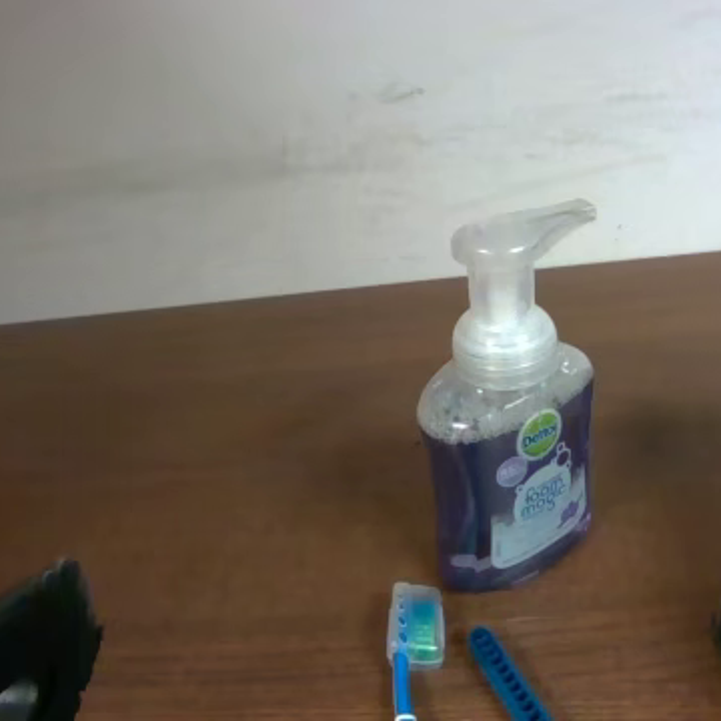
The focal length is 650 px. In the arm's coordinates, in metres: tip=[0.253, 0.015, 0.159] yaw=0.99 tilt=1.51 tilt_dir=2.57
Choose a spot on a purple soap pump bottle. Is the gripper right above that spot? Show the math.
Purple soap pump bottle: at (505, 399)
Where the gripper would land: below the picture
Error right in the picture ≈ 0.029 m
Error up in the picture ≈ 0.148 m
Picture right, in the arm's axes = (cos(yaw), sin(yaw)) = (cos(0.99), sin(0.99)) = (0.549, 0.836)
Picture up, in the arm's axes = (-sin(yaw), cos(yaw)) = (-0.836, 0.549)
Move = error right * picture right + error up * picture up = 0.029 * (0.549, 0.836) + 0.148 * (-0.836, 0.549) = (-0.108, 0.105) m
New position = tip + move = (0.253, 0.015) + (-0.108, 0.105) = (0.145, 0.120) m
Distance to move = sqrt((-0.108)^2 + 0.105^2) = 0.151 m
Lined up (within 0.02 m)? 0.151 >= 0.02, so no
